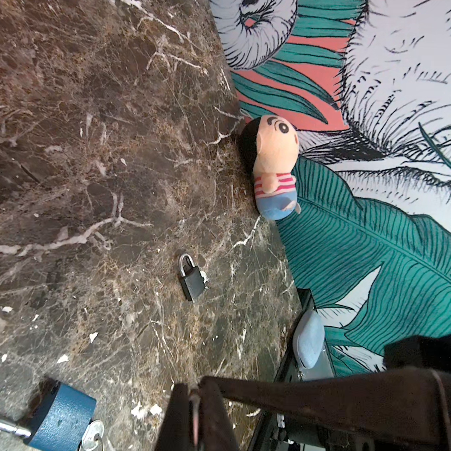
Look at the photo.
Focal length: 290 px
Relative to the small black padlock at column 192, row 279, is the open-shackled blue padlock at column 61, row 432 on the left or the right in the image? Answer: Left
On screen, must the small black padlock at column 192, row 279 move down or up to reach the open-shackled blue padlock at column 61, row 432? Answer: Down
